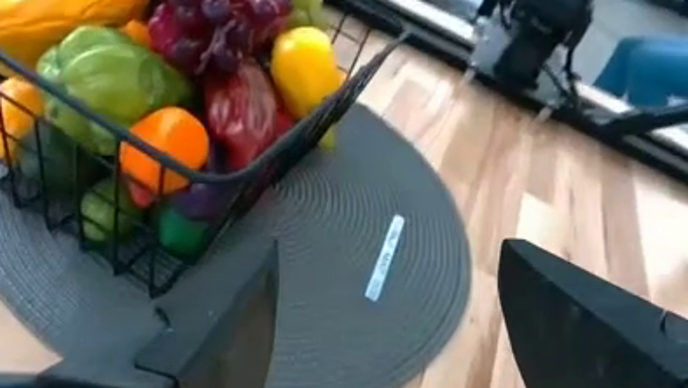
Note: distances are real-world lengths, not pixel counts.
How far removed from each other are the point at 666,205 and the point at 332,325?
0.486m

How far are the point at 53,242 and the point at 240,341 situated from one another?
304 millimetres

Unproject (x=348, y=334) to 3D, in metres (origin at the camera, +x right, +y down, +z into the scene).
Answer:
(0.003, 0.089, 0.364)

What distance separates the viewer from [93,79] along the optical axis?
0.883ft

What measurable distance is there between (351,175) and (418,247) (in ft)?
0.287

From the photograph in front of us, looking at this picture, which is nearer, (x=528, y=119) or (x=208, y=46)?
(x=208, y=46)

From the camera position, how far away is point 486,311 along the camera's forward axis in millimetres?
423

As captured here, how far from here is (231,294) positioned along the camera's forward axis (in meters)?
0.080

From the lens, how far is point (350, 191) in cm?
47.2

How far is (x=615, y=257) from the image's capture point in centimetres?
53.7

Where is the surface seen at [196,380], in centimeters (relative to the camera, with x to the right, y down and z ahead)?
(-1.7, 2.1, 6.4)

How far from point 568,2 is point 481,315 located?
0.414 m

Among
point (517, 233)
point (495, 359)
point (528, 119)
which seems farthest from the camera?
point (528, 119)

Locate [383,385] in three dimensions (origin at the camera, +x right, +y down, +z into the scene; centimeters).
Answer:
(2.4, 11.5, 34.6)

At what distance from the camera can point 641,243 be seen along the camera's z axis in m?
0.573

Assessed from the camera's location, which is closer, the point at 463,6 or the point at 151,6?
the point at 151,6

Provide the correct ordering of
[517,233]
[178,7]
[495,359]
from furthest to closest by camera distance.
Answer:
[517,233]
[495,359]
[178,7]

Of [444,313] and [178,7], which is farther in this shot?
[444,313]

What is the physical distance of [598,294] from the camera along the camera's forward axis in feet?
0.266

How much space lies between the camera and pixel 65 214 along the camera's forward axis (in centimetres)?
35.4

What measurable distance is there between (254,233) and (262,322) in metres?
0.309

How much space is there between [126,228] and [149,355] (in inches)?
11.51

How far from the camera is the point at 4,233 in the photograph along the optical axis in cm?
33.2
